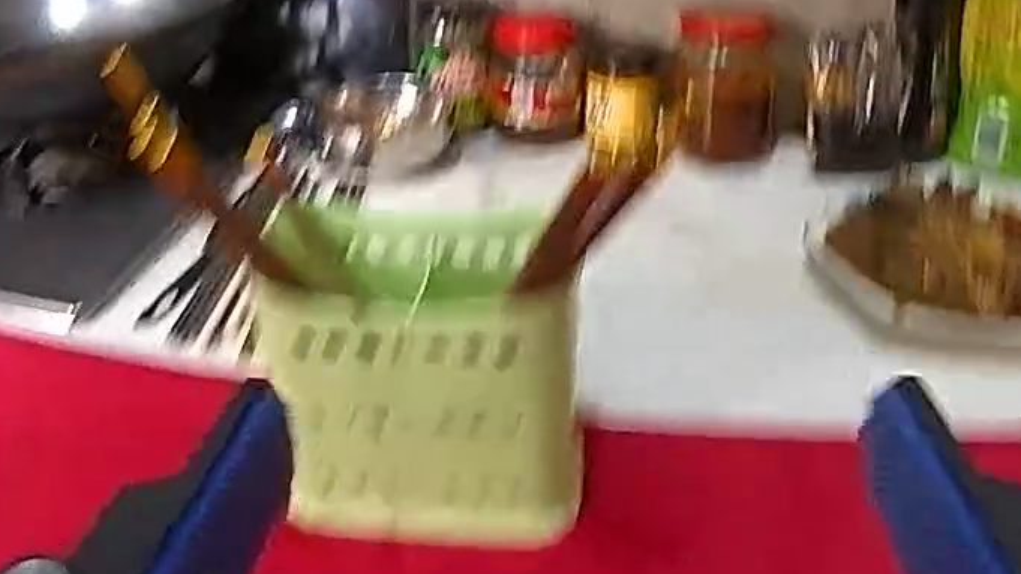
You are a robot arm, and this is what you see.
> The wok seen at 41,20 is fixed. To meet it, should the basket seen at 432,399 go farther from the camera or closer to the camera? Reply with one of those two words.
farther
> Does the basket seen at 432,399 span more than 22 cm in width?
no
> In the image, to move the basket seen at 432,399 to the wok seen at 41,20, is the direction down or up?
up
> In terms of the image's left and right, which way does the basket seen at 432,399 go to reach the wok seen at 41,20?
left
